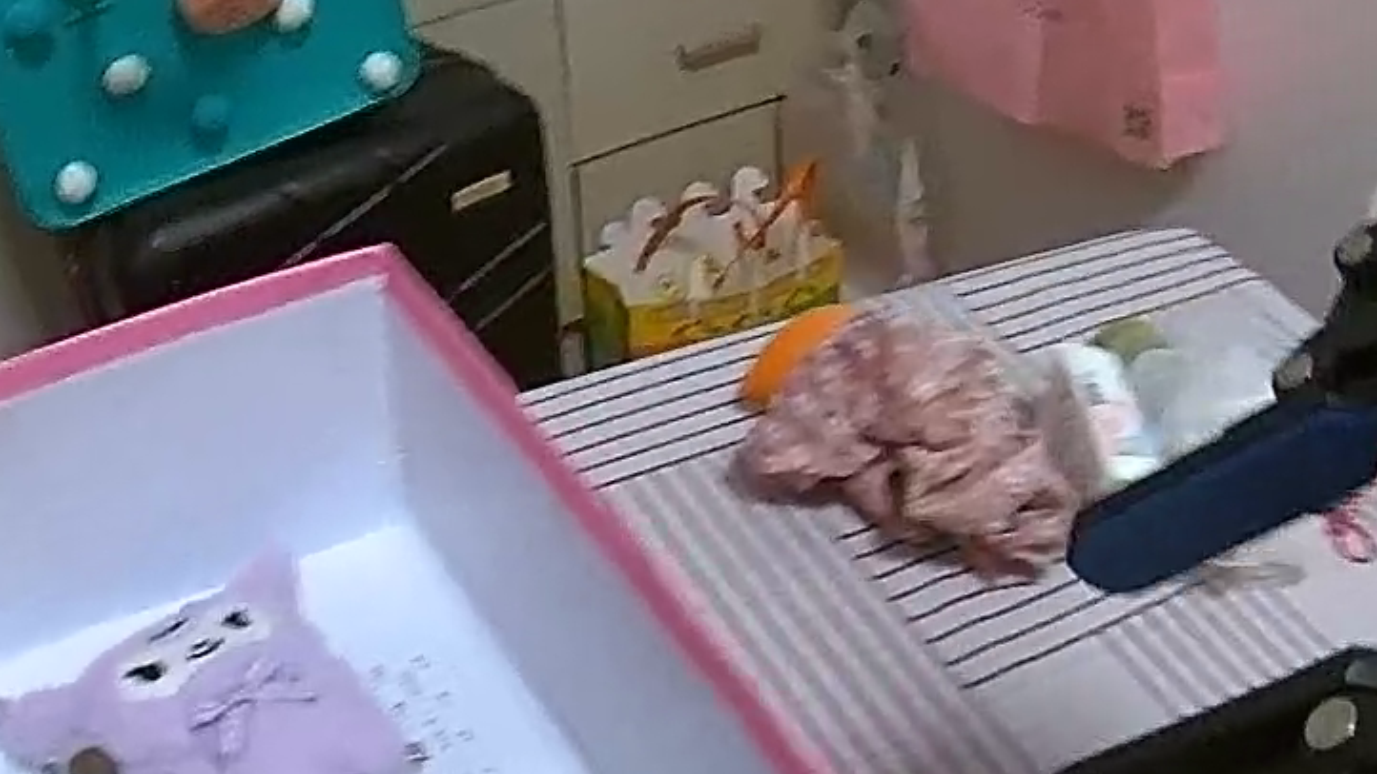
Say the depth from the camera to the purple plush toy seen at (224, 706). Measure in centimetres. 38.0
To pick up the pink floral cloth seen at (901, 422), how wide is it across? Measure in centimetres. 9.9
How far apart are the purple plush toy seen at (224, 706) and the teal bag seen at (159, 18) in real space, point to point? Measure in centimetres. 63.0
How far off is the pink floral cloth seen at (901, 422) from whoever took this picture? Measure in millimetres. 443
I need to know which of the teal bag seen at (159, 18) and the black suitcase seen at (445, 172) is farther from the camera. black suitcase
